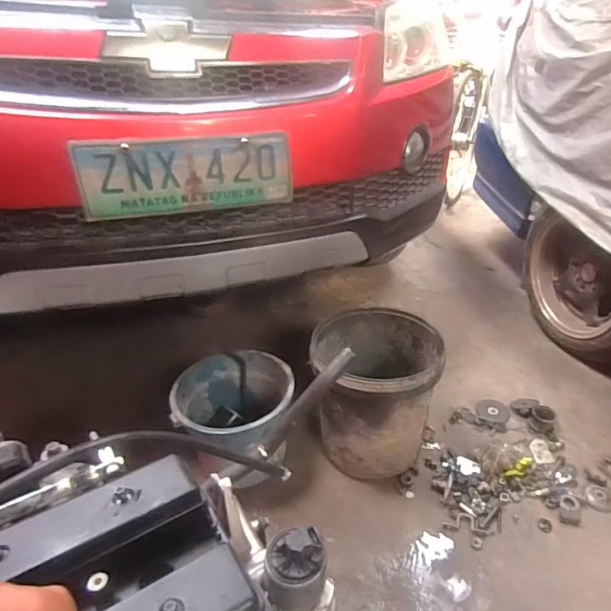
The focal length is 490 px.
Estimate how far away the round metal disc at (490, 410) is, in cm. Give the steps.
Opposite edges: (475, 408), (510, 414)
Physical size ≈ 10.4 cm
Apparent size = √((510 − 475)² + (414 − 408)²) = 36 px
Depth = focal length × physical size / apparent size = 490 × 10.4 / 36 = 141.6 cm
